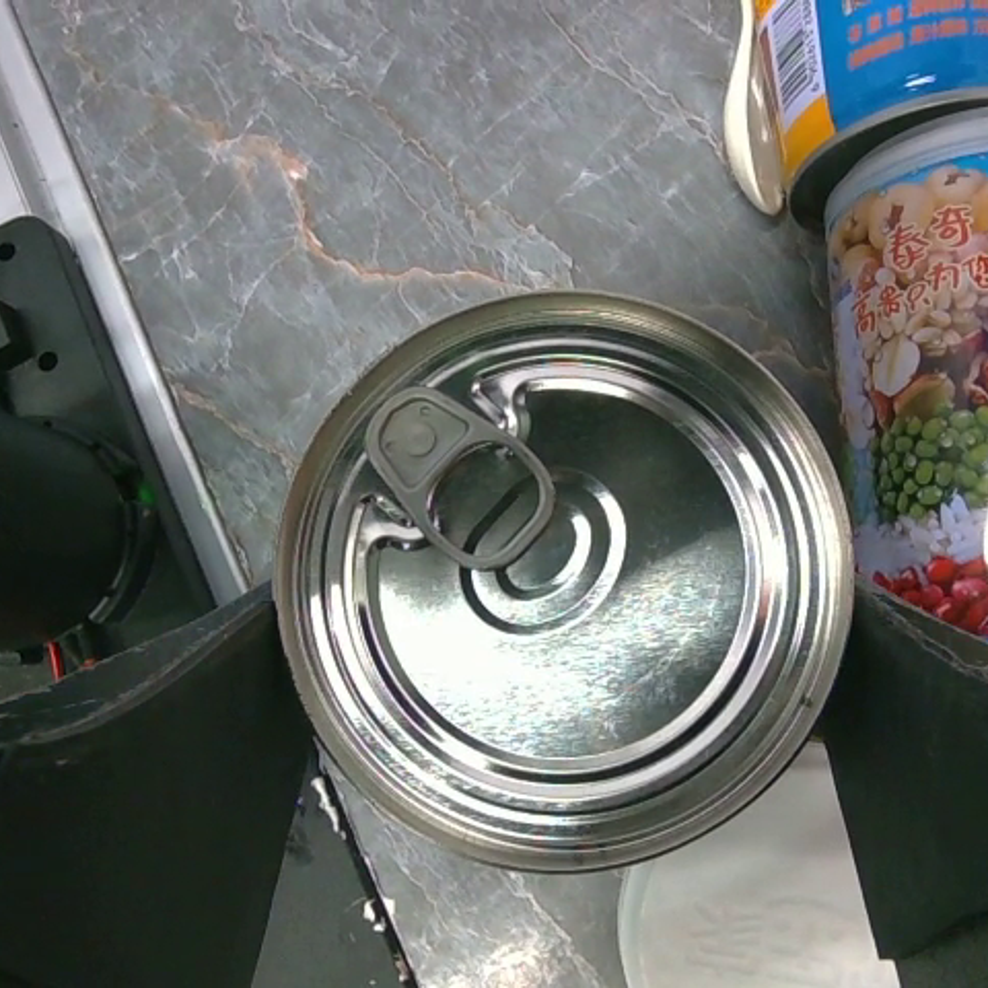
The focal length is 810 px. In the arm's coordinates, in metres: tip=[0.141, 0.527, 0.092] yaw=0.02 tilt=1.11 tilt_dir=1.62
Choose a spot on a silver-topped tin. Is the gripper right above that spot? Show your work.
Silver-topped tin: at (567, 606)
Going straight down, the gripper lands at: (564, 587)
Offset right in the picture ≈ 0.002 m
Offset up in the picture ≈ -0.006 m
Picture right, in the arm's axes = (cos(yaw), sin(yaw)) = (cos(0.02), sin(0.02)) = (1.000, 0.020)
Picture up, in the arm's axes = (-sin(yaw), cos(yaw)) = (-0.020, 1.000)
Move = offset right * picture right + offset up * picture up = 0.002 * (1.000, 0.020) + (-0.006) * (-0.020, 1.000) = (0.002, -0.006) m
Goal = tip + move = (0.141, 0.527) + (0.002, -0.006) = (0.143, 0.521) m
Distance to move = sqrt(0.002^2 + (-0.006)^2) = 0.006 m
Lined up (within 0.02 m)? 0.006 < 0.02, so yes
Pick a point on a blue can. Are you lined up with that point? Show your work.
Blue can: at (859, 71)
Going straight down, the gripper lands at: (564, 587)
Offset right in the picture ≈ 0.067 m
Offset up in the picture ≈ 0.121 m
Picture right, in the arm's axes = (cos(yaw), sin(yaw)) = (cos(0.02), sin(0.02)) = (1.000, 0.020)
Picture up, in the arm's axes = (-sin(yaw), cos(yaw)) = (-0.020, 1.000)
Move = offset right * picture right + offset up * picture up = 0.067 * (1.000, 0.020) + 0.121 * (-0.020, 1.000) = (0.065, 0.122) m
Goal = tip + move = (0.141, 0.527) + (0.065, 0.122) = (0.206, 0.649) m
Distance to move = sqrt(0.065^2 + 0.122^2) = 0.138 m
Lined up (within 0.02 m)? 0.138 >= 0.02, so no
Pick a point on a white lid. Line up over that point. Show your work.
White lid: at (754, 906)
Going straight down, the gripper lands at: (564, 587)
Offset right in the picture ≈ 0.045 m
Offset up in the picture ≈ -0.074 m
Picture right, in the arm's axes = (cos(yaw), sin(yaw)) = (cos(0.02), sin(0.02)) = (1.000, 0.020)
Picture up, in the arm's axes = (-sin(yaw), cos(yaw)) = (-0.020, 1.000)
Move = offset right * picture right + offset up * picture up = 0.045 * (1.000, 0.020) + (-0.074) * (-0.020, 1.000) = (0.046, -0.073) m
Goal = tip + move = (0.141, 0.527) + (0.046, -0.073) = (0.187, 0.454) m
Distance to move = sqrt(0.046^2 + (-0.073)^2) = 0.086 m
Lined up before moving (within 0.02 m)? 0.086 >= 0.02, so no
